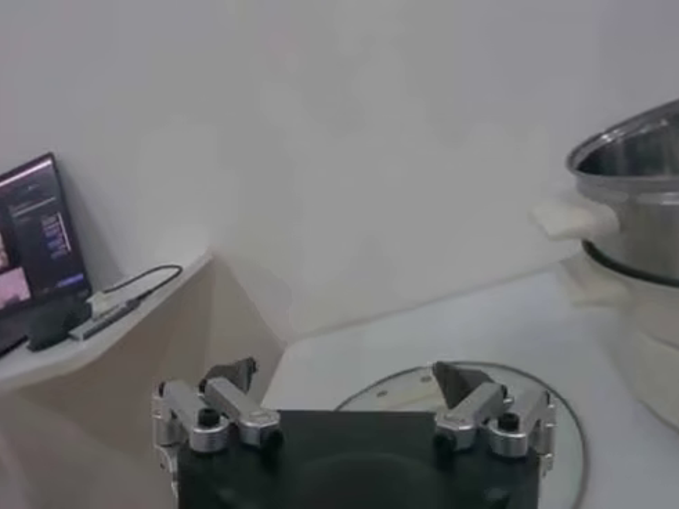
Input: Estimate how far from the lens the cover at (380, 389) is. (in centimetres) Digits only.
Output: 55.4
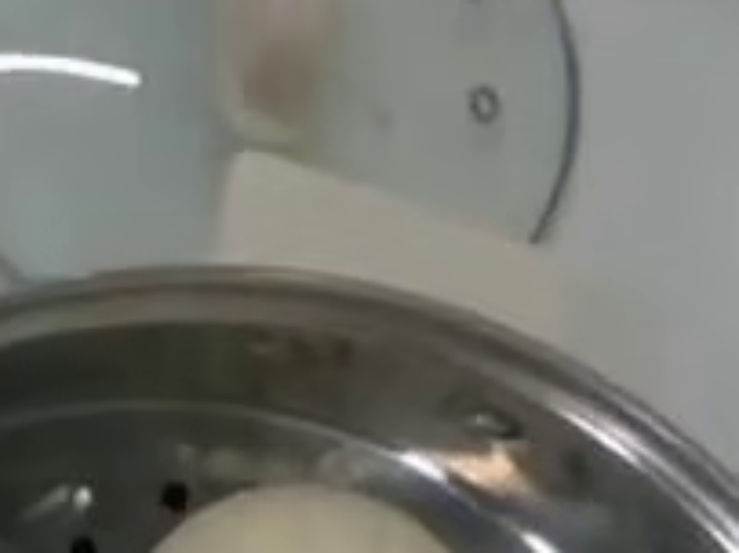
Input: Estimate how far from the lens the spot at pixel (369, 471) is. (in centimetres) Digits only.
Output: 28.1
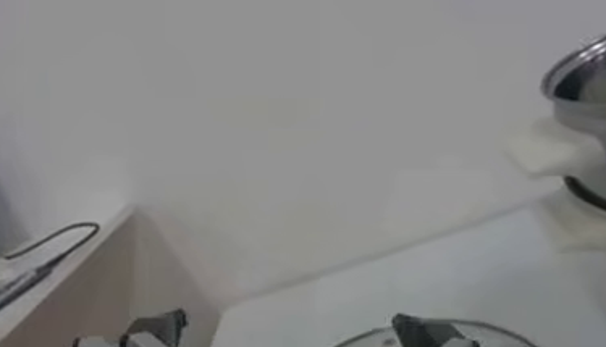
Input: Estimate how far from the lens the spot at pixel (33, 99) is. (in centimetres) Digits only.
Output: 74.1
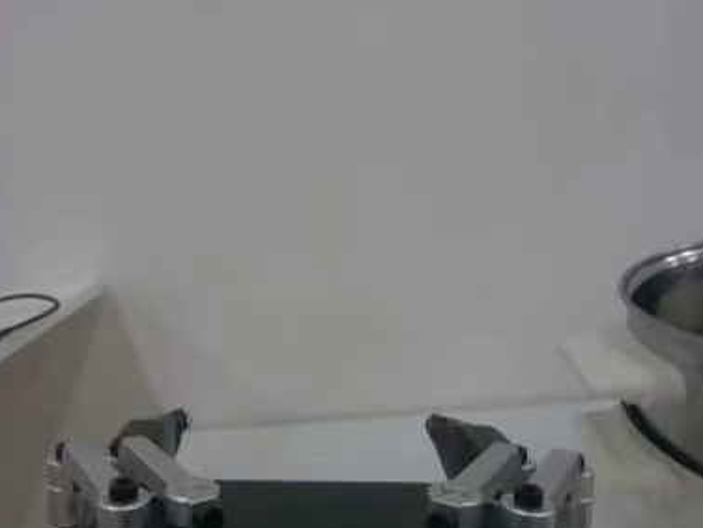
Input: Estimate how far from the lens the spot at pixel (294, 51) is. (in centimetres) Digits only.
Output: 66.3
